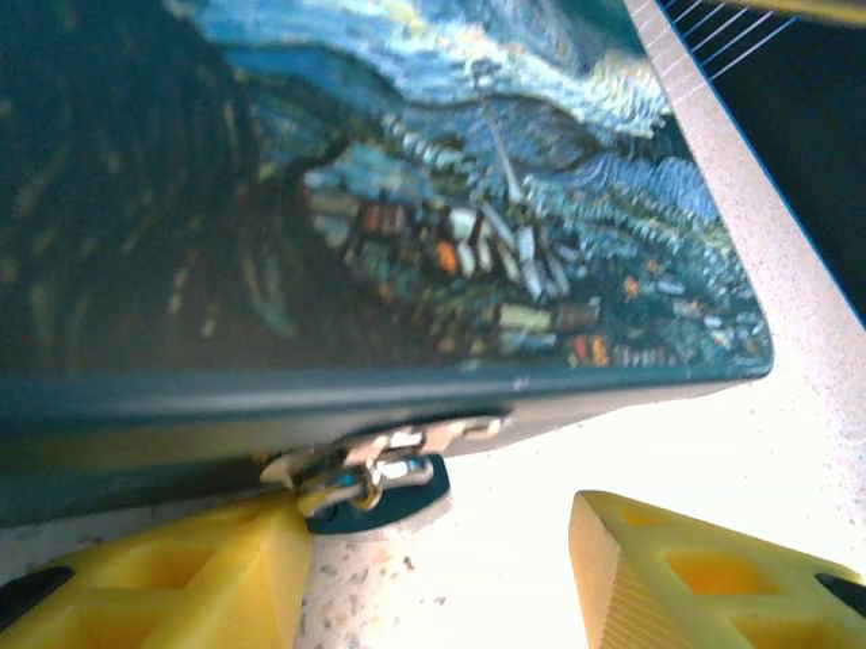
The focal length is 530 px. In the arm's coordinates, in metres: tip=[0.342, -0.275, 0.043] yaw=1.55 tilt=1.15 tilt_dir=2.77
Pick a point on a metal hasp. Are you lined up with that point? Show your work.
Metal hasp: pixel (347, 472)
Where the gripper would land if it went straight down: (354, 540)
Gap right in the picture ≈ -0.025 m
Gap up in the picture ≈ 0.001 m
Picture right, in the arm's axes = (cos(yaw), sin(yaw)) = (cos(1.55), sin(1.55)) = (0.021, 1.000)
Picture up, in the arm's axes = (-sin(yaw), cos(yaw)) = (-1.000, 0.021)
Move = gap right × picture right + gap up × picture up = -0.025 × (0.021, 1.000) + 0.001 × (-1.000, 0.021) = (-0.002, -0.025) m
Target = tip + move = (0.342, -0.275) + (-0.002, -0.025) = (0.340, -0.300) m
Distance to move = √((-0.002)² + (-0.025)²) = 0.025 m
Lined up (within 0.02 m)? 0.025 ≥ 0.02, so no
